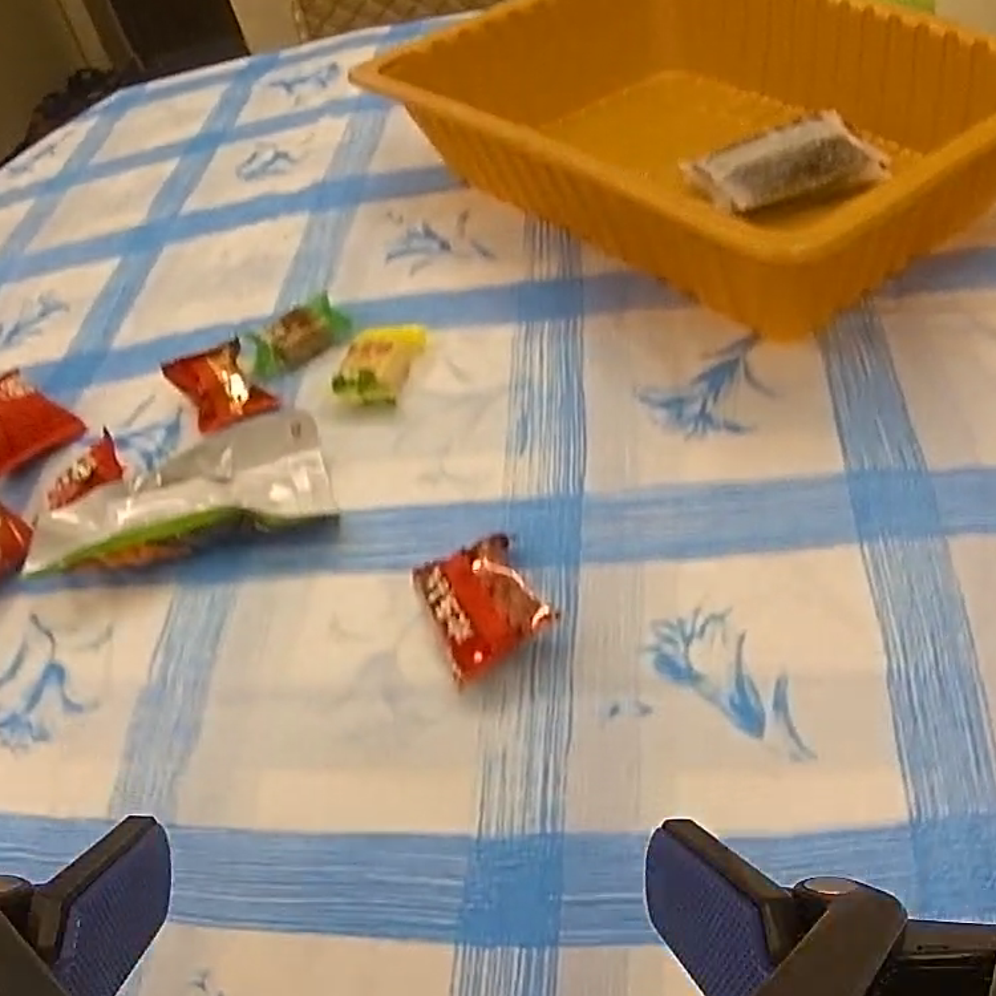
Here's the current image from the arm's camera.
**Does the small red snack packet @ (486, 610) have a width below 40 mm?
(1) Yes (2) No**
1

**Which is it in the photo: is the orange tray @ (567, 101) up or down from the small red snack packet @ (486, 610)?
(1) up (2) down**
1

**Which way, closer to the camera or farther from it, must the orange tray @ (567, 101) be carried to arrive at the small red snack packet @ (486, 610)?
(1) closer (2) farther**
1

